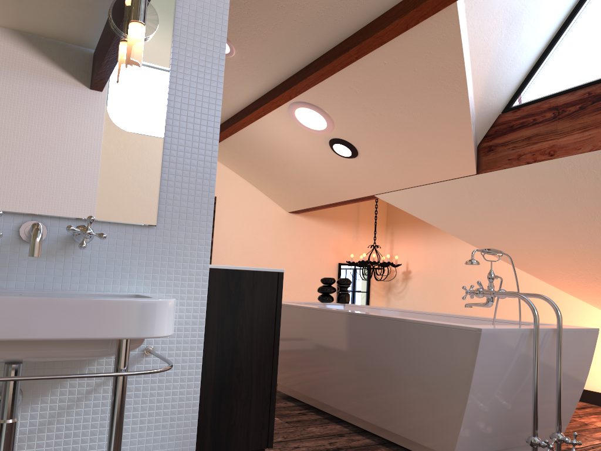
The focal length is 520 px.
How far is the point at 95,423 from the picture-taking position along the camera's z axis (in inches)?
54.1

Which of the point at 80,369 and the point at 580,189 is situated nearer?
the point at 80,369

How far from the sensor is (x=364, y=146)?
147 inches

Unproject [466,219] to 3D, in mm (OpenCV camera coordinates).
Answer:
(1164, -189, 3652)

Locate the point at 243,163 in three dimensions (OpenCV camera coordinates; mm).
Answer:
(-553, -800, 5028)

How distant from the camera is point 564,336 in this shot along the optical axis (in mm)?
2358

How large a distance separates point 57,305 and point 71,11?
0.84 metres

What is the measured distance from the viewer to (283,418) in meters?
3.08

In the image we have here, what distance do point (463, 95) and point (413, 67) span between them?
1.02 ft

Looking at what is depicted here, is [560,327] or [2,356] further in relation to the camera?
[560,327]

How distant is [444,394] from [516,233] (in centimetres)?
155

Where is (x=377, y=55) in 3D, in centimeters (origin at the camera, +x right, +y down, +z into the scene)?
(42, -104, 284)

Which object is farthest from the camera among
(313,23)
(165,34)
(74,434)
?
(313,23)

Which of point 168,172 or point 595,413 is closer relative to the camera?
point 168,172

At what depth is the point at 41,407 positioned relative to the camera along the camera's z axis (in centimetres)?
131

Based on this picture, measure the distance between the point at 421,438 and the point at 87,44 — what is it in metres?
2.08

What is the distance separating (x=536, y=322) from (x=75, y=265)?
1.83 m

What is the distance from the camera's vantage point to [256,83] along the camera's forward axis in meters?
3.61

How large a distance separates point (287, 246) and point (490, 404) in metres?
3.56

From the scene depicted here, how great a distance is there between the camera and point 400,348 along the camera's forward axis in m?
2.51

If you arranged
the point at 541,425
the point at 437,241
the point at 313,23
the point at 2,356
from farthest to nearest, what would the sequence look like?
the point at 437,241, the point at 313,23, the point at 541,425, the point at 2,356

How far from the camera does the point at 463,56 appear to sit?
2573 mm

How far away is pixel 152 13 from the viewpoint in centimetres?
148
